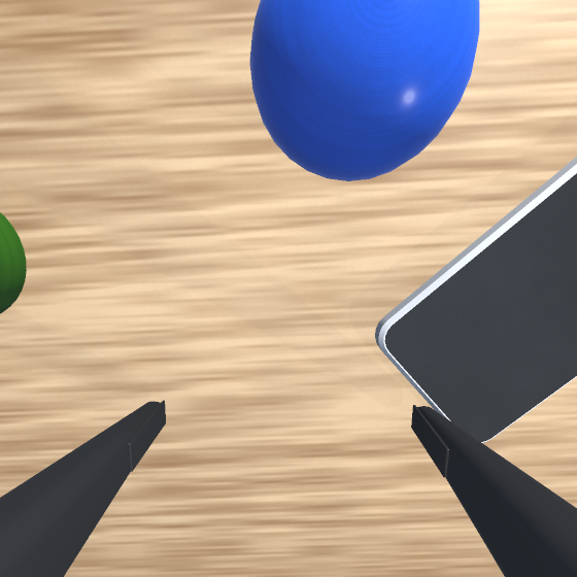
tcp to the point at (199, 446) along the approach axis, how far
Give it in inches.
approximately 0.2 in

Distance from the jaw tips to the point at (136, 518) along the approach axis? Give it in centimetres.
approximately 0.6 cm

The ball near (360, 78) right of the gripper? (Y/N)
Y

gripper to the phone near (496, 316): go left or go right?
right

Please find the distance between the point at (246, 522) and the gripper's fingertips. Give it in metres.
approximately 0.062 m

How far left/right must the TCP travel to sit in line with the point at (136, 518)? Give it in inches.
left: 2.8 in

